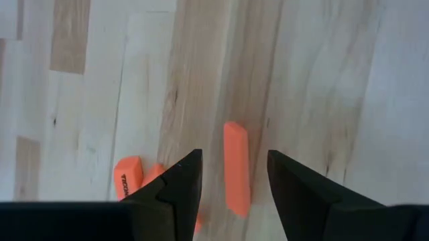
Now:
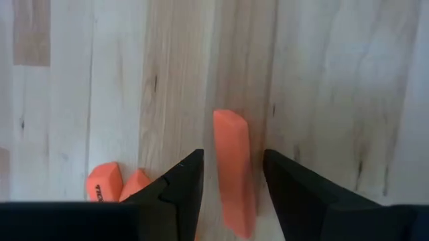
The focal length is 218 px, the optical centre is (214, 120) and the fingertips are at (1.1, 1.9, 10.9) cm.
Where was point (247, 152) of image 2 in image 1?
[247, 152]
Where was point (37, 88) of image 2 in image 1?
[70, 91]
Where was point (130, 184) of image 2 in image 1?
[150, 175]
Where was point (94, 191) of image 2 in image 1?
[120, 179]
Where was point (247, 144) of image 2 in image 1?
[247, 147]
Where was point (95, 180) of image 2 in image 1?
[121, 170]
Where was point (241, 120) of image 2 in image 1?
[243, 130]
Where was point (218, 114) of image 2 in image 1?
[227, 125]
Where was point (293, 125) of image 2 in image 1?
[282, 134]
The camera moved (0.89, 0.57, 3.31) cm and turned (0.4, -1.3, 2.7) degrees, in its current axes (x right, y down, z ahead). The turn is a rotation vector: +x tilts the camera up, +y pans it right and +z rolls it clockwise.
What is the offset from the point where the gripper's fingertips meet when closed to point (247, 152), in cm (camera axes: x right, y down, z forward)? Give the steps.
Match in image 1: (247, 152)
Lens distortion: small
Without the rotation = (247, 152) rotated by (-0.4, 1.3, -2.7) degrees = (254, 152)
Parallax in x = 254 - 247 = 7 px, too small to triangulate
Depth ≈ 9.9 cm
Right of the camera = (x - centre x) × depth / focal length = (247 - 214) × 9.9 / 218 = 1.5 cm
Down from the camera = (y - centre y) × depth / focal length = (152 - 120) × 9.9 / 218 = 1.5 cm
From the fingertips = (right, down, depth) - fingertips = (1.5, 1.5, 9.9) - (1.1, 1.9, 10.9) = (0.4, -0.4, -1.0) cm
Between the fingers? yes
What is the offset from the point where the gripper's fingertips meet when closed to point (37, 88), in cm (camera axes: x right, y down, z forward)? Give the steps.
Match in image 1: (70, 91)
Lens distortion: small
Without the rotation = (70, 91) rotated by (-0.4, 1.3, -2.7) degrees = (76, 100)
Parallax in x = 76 - 37 = 39 px
Pixels from centre = 76 - 214 = -138 px
Depth = (focal length × move right - pixels from centre × move ahead) / parallax = (218 × 0.89 - (-138) × 3.31) / 39 = (194.02 - (-456.78)) / 39 = 650.8 / 39 = 16.7 cm
Right of the camera ≈ -13.8 cm
Down from the camera ≈ -2.5 cm
From the fingertips = (right, down, depth) - fingertips = (-13.8, -2.5, 16.7) - (1.1, 1.9, 10.9) = (-14.9, -4.4, 5.8) cm
Between the fingers? no
